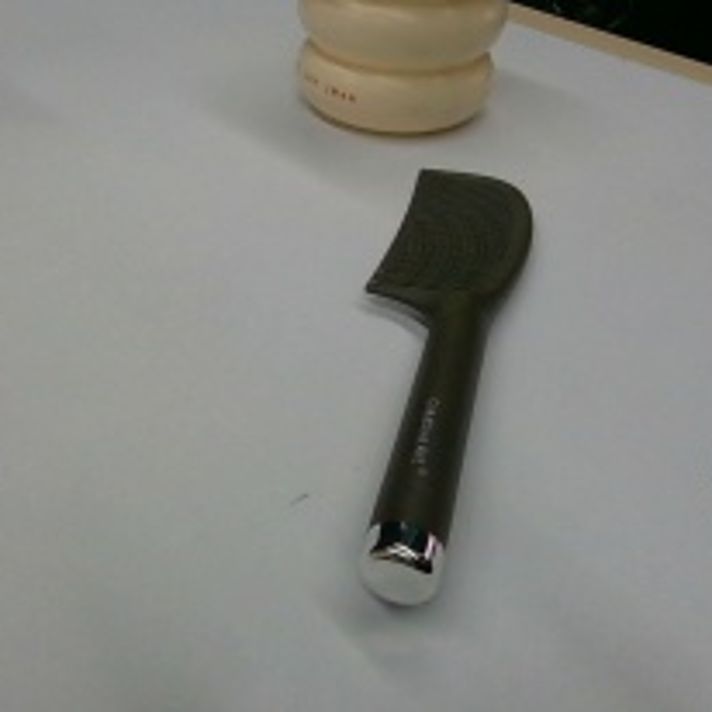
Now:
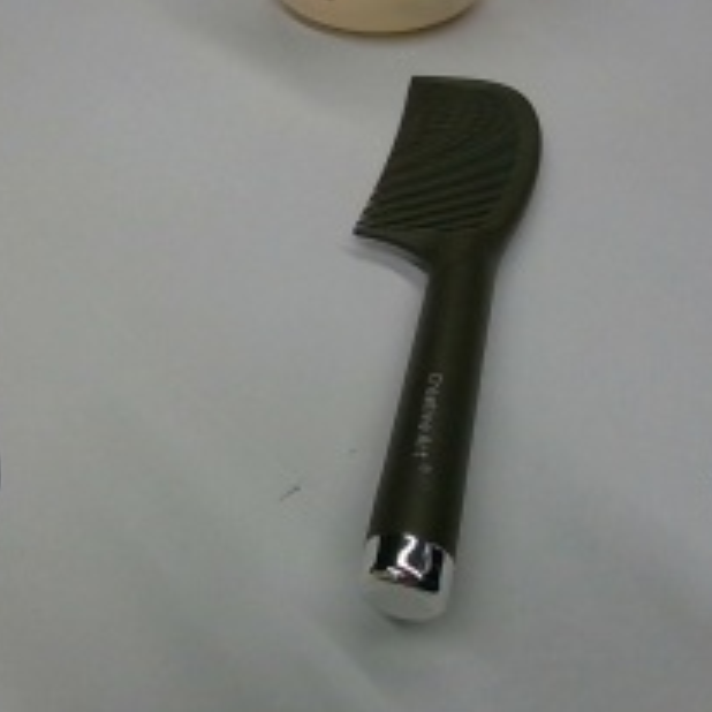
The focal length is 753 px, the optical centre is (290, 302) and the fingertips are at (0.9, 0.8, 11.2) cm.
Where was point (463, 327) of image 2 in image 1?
[459, 364]
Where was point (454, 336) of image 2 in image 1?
[451, 371]
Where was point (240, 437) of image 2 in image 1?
[255, 451]
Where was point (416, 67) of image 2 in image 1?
[424, 162]
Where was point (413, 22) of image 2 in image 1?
[422, 125]
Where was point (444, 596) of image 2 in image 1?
[436, 580]
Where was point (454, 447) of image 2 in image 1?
[448, 457]
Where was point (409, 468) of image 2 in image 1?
[408, 472]
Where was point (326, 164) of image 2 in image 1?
[341, 235]
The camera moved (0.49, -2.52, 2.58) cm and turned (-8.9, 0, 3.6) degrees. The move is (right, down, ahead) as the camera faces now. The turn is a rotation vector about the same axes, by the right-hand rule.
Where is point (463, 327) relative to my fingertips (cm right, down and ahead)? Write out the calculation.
Match in image 1: (459, 364)
Lens distortion: small
Without the rotation = (459, 364) rotated by (8.9, 0, -3.6) degrees = (459, 236)
Parallax in y = 236 - 327 = -91 px
Pixels from centre = 236 - 302 = -66 px
Depth = (focal length * move down - pixels from centre * move ahead) / parallax = (753 * (-2.52) - (-66) * 2.58) / (-91) = (-1897.56 - (-170.28)) / (-91) = -1727.28 / (-91) = 19.0 cm
Right of the camera = (x - centre x) * depth / focal length = (463 - 290) * 19.0 / 753 = 4.4 cm
Down from the camera = (y - centre y) * depth / focal length = (327 - 302) * 19.0 / 753 = 0.6 cm
From the fingertips = (right, down, depth) - fingertips = (4.4, 0.6, 19.0) - (0.9, 0.8, 11.2) = (3.5, -0.2, 7.8) cm
Between the fingers? no
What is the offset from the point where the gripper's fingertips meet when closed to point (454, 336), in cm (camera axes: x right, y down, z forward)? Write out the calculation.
Match in image 1: (451, 371)
Lens distortion: small
Without the rotation = (451, 371) rotated by (8.9, 0, -3.6) degrees = (451, 244)
Parallax in y = 244 - 336 = -92 px
Pixels from centre = 244 - 302 = -58 px
Depth = (focal length * move down - pixels from centre * move ahead) / parallax = (753 * (-2.52) - (-58) * 2.58) / (-92) = (-1897.56 - (-149.64)) / (-92) = -1747.92 / (-92) = 19.0 cm
Right of the camera = (x - centre x) * depth / focal length = (454 - 290) * 19.0 / 753 = 4.1 cm
Down from the camera = (y - centre y) * depth / focal length = (336 - 302) * 19.0 / 753 = 0.9 cm
From the fingertips = (right, down, depth) - fingertips = (4.1, 0.9, 19.0) - (0.9, 0.8, 11.2) = (3.2, 0.1, 7.8) cm
Between the fingers? no
